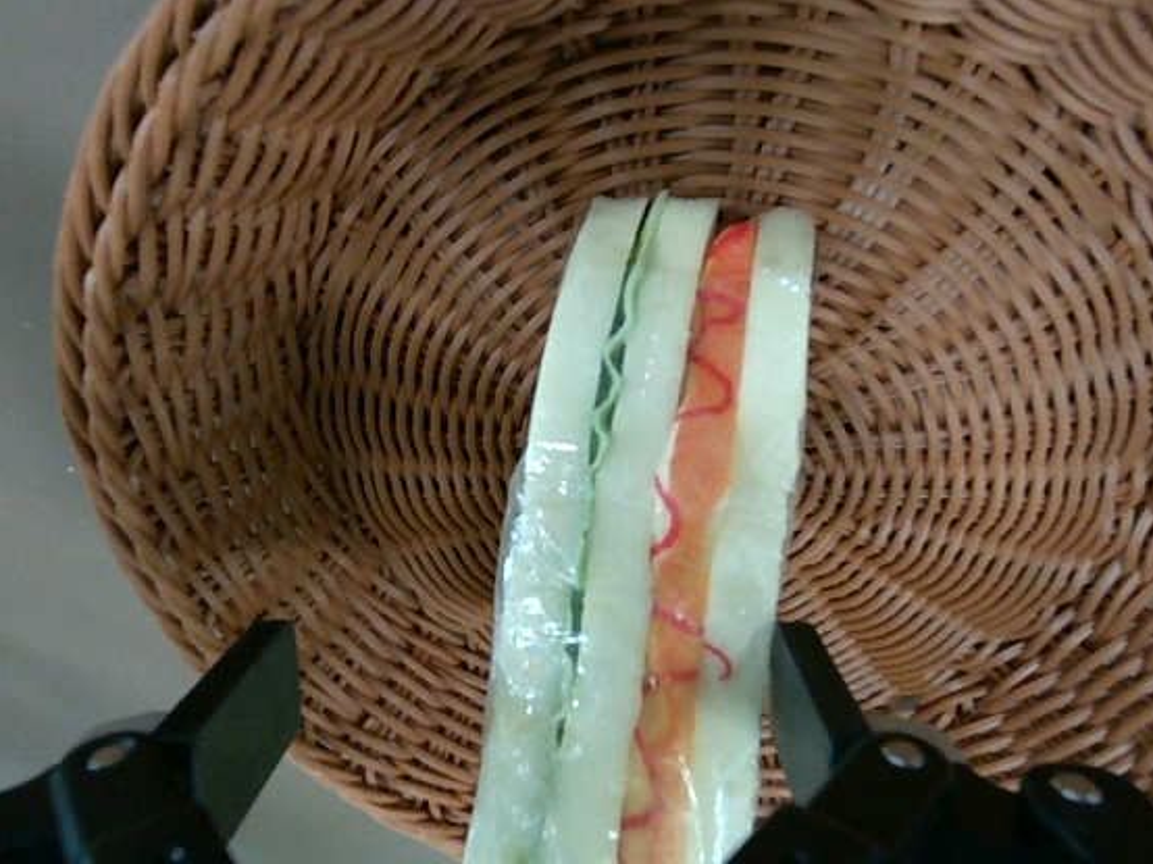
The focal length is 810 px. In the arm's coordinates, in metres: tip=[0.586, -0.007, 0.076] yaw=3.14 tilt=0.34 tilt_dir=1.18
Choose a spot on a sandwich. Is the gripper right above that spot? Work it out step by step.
Sandwich: at (529, 675)
Going straight down, the gripper lands at: (541, 633)
Gap right in the picture ≈ 0.001 m
Gap up in the picture ≈ 0.006 m, ignoring height (the point only appears below the landing spot because of the viewpoint)
Picture right, in the arm's axes = (cos(yaw), sin(yaw)) = (cos(3.14), sin(3.14)) = (-1.000, 0.002)
Picture up, in the arm's axes = (-sin(yaw), cos(yaw)) = (-0.002, -1.000)
Move = gap right × picture right + gap up × picture up = 0.001 × (-1.000, 0.002) + 0.006 × (-0.002, -1.000) = (-0.001, -0.006) m
New position = tip + move = (0.586, -0.007) + (-0.001, -0.006) = (0.585, -0.013) m
Distance to move = √((-0.001)² + (-0.006)²) = 0.006 m
Lined up (within 0.02 m)? 0.006 < 0.02, so yes
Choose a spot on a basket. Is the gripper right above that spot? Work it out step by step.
Basket: at (304, 386)
Going straight down, the gripper lands at: (541, 633)
Gap right in the picture ≈ -0.078 m
Gap up in the picture ≈ 0.017 m
Picture right, in the arm's axes = (cos(yaw), sin(yaw)) = (cos(3.14), sin(3.14)) = (-1.000, 0.002)
Picture up, in the arm's axes = (-sin(yaw), cos(yaw)) = (-0.002, -1.000)
Move = gap right × picture right + gap up × picture up = -0.078 × (-1.000, 0.002) + 0.017 × (-0.002, -1.000) = (0.078, -0.017) m
New position = tip + move = (0.586, -0.007) + (0.078, -0.017) = (0.664, -0.024) m
Distance to move = √(0.078² + (-0.017)²) = 0.080 m
Lined up (within 0.02 m)? 0.080 ≥ 0.02, so no
